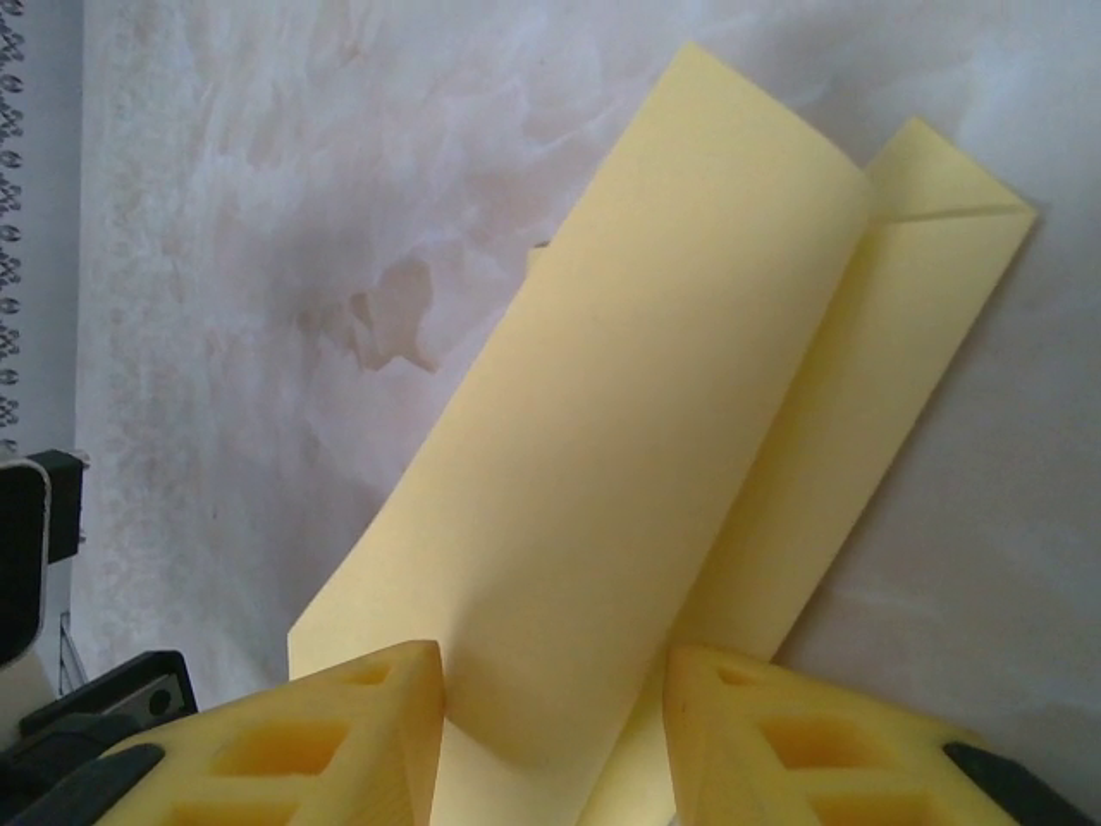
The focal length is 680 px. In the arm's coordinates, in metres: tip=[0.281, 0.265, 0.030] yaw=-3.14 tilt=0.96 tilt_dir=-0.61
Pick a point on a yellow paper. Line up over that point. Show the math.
Yellow paper: at (541, 541)
Where the gripper would land: (555, 676)
Gap right in the picture ≈ 0.001 m
Gap up in the picture ≈ 0.019 m
Picture right, in the arm's axes = (cos(yaw), sin(yaw)) = (cos(-3.14), sin(-3.14)) = (-1.000, -0.002)
Picture up, in the arm's axes = (-sin(yaw), cos(yaw)) = (0.002, -1.000)
Move = gap right × picture right + gap up × picture up = 0.001 × (-1.000, -0.002) + 0.019 × (0.002, -1.000) = (-0.001, -0.019) m
Target = tip + move = (0.281, 0.265) + (-0.001, -0.019) = (0.280, 0.246) m
Distance to move = √((-0.001)² + (-0.019)²) = 0.019 m
Lined up to begin with (within 0.02 m)? 0.019 < 0.02, so yes
